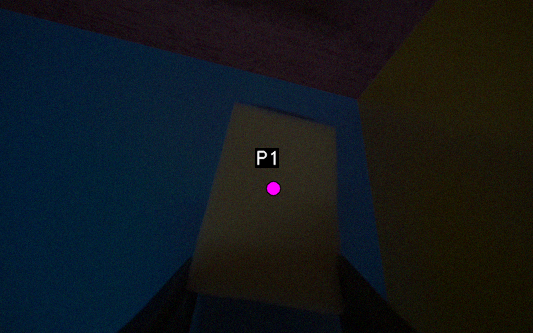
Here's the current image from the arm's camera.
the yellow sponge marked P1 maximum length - 9.6 cm
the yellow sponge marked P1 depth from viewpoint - 9.9 cm
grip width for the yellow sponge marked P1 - 6.6 cm
